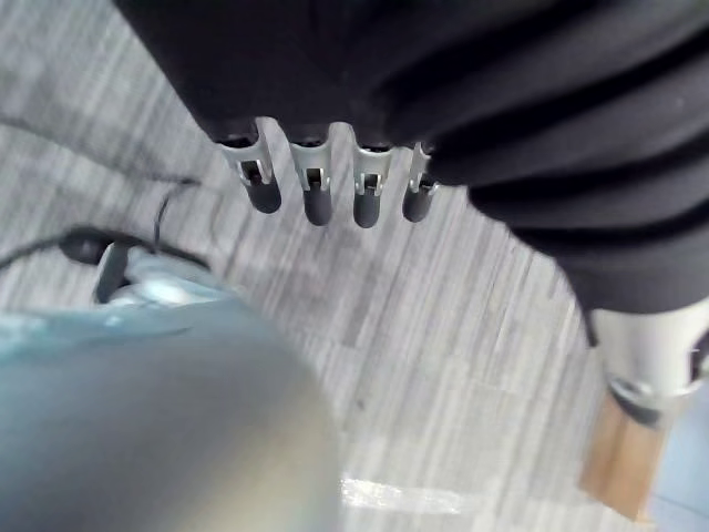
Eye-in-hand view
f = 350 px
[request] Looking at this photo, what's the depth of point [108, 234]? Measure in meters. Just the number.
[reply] 0.499
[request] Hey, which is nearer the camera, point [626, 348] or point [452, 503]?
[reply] point [626, 348]
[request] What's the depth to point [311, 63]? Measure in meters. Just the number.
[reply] 0.069
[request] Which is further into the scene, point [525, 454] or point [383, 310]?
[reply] point [525, 454]
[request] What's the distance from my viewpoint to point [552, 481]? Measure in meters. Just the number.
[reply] 1.063
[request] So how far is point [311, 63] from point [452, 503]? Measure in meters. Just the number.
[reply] 1.019
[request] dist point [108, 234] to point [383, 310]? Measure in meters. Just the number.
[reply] 0.471
